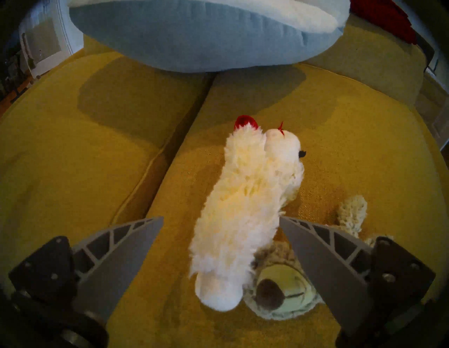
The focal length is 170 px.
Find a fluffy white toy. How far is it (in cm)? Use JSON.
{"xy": [243, 199], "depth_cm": 11.5}
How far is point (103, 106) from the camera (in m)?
0.263
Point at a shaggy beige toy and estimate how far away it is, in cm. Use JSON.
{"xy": [279, 291], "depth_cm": 9.2}
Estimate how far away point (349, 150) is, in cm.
22.2
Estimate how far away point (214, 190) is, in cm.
12.9
